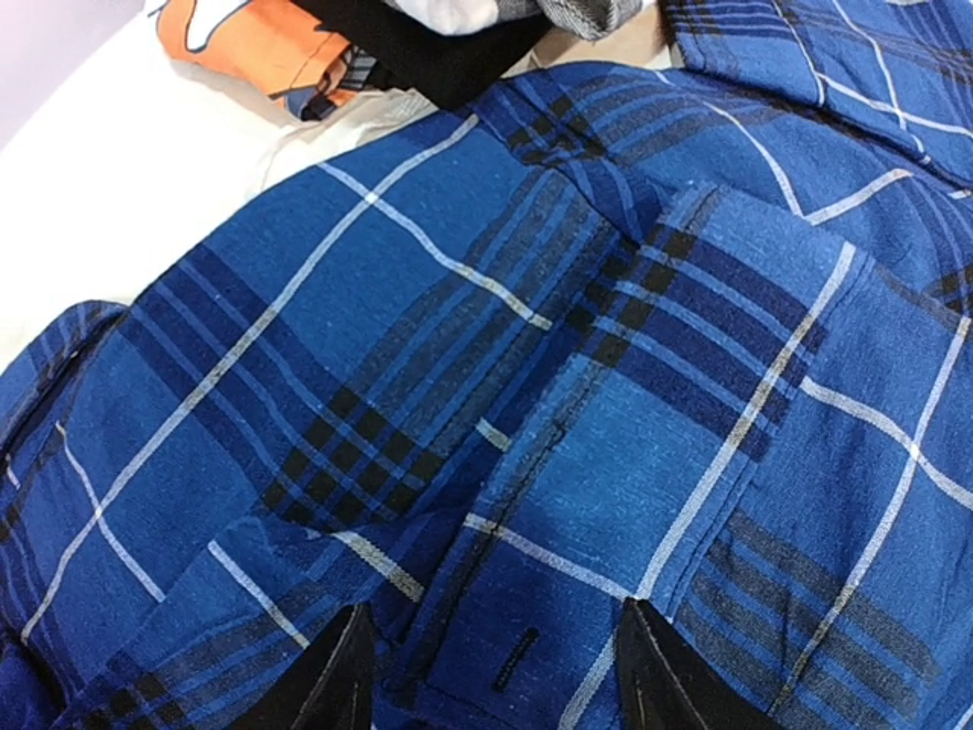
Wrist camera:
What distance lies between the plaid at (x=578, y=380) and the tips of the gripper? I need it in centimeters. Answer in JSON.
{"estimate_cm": 5.8}
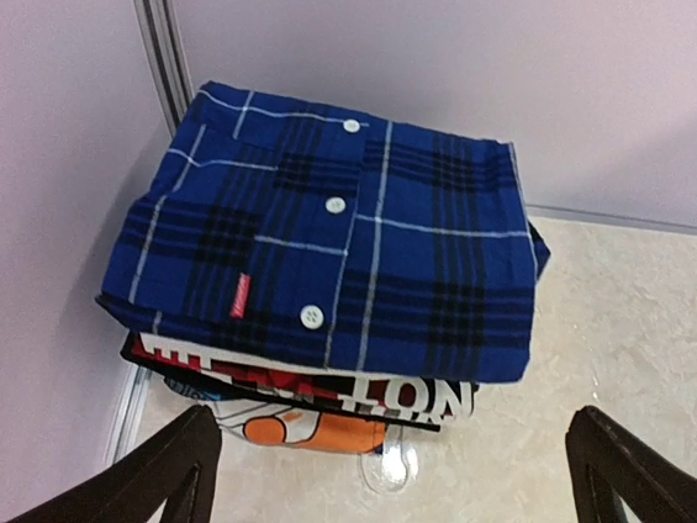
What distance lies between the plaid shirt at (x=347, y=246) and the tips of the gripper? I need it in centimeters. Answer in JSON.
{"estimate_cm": 16.9}
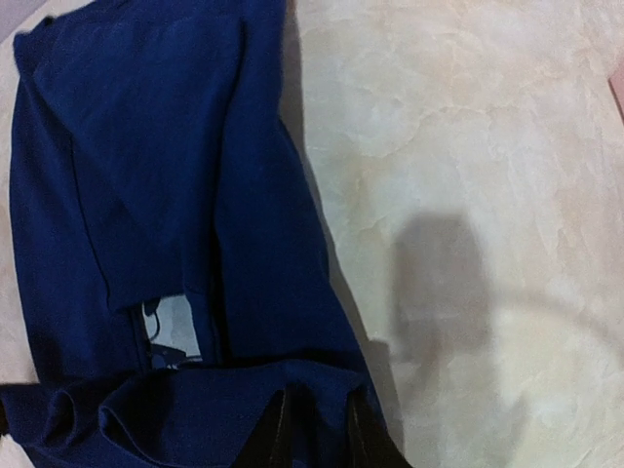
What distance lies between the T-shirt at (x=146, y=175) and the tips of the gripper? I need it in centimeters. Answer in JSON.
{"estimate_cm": 11.1}
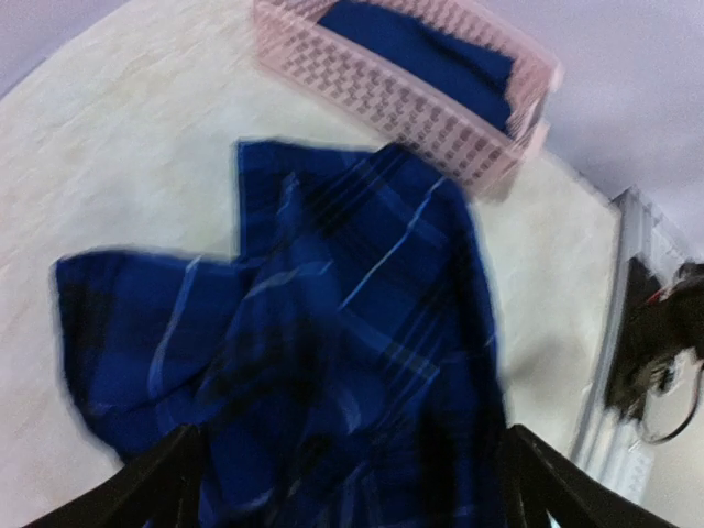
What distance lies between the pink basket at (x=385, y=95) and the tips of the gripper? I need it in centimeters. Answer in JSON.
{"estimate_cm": 28.1}
